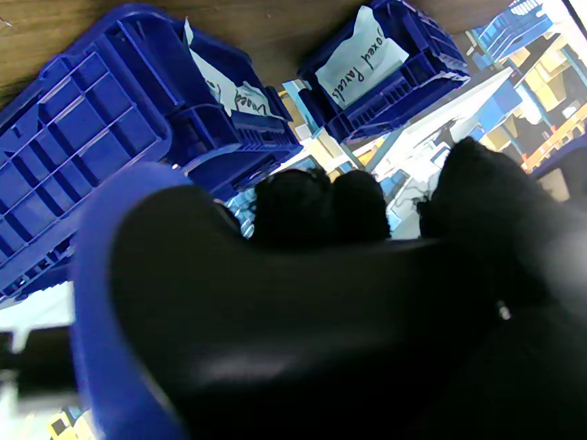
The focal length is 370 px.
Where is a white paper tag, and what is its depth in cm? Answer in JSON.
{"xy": [367, 56], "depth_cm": 53.8}
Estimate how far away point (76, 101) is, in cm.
26.1
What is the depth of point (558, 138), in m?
1.052
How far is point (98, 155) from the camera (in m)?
0.271
